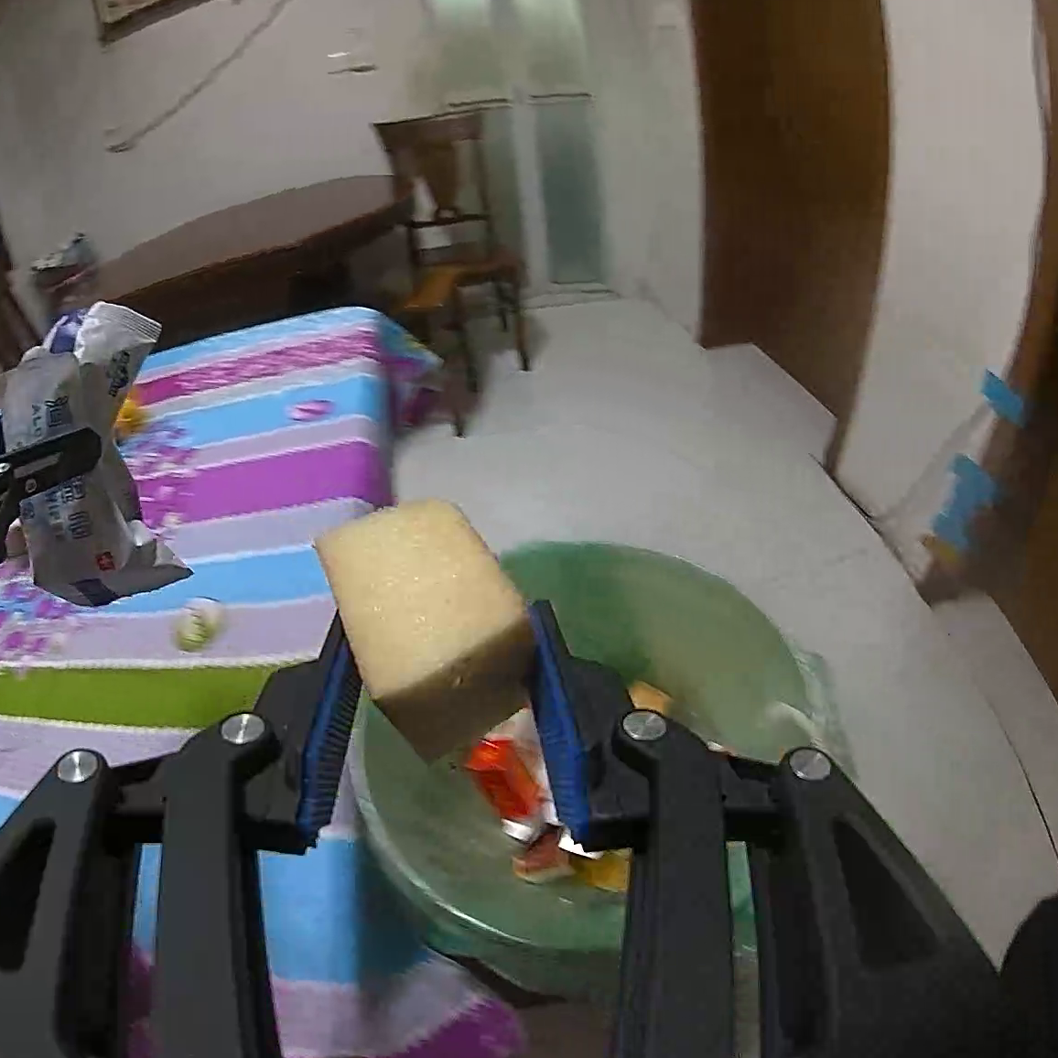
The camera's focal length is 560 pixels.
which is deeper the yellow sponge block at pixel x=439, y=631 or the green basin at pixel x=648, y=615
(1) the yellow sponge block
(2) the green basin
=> 2
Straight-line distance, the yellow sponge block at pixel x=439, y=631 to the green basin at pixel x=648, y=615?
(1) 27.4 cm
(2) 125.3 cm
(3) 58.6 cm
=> 1
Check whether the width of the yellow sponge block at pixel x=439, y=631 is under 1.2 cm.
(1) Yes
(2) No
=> 2
